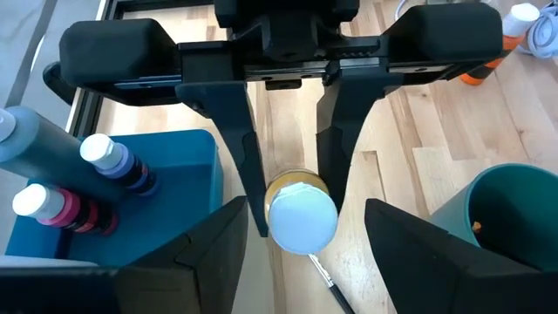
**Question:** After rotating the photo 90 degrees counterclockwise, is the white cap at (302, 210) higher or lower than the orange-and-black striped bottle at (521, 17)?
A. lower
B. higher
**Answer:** A. lower

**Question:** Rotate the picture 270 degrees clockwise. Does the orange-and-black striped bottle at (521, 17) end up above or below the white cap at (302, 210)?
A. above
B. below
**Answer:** A. above

